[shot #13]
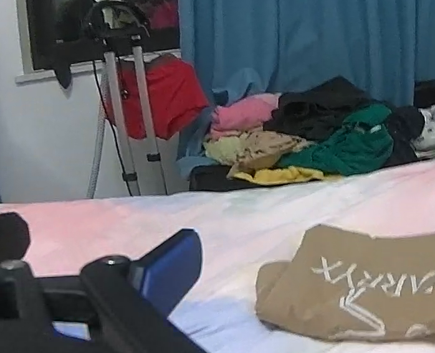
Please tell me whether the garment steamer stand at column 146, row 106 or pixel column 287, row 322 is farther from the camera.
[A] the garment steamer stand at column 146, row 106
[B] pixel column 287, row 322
A
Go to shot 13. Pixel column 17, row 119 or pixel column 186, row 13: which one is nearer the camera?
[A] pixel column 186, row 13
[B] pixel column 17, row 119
A
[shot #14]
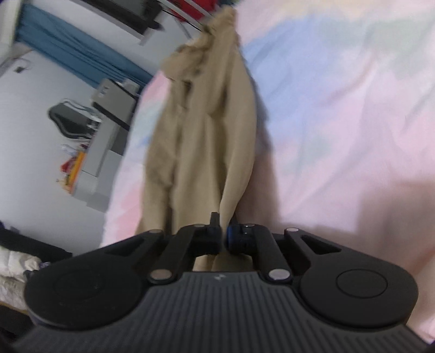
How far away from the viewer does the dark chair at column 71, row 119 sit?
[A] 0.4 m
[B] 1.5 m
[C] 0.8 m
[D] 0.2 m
B
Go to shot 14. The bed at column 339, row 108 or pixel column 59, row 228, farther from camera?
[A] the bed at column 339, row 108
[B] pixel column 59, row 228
B
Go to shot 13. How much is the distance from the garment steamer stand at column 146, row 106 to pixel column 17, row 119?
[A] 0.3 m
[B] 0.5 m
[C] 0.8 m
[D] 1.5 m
C
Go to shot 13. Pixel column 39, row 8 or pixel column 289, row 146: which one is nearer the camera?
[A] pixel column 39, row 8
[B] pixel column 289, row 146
B
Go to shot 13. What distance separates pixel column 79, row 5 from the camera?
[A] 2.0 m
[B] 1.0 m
A
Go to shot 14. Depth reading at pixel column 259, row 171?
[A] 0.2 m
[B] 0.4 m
A
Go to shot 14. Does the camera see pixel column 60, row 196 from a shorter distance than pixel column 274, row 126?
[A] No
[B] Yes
A
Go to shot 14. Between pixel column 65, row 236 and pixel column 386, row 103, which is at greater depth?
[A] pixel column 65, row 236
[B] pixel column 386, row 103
A
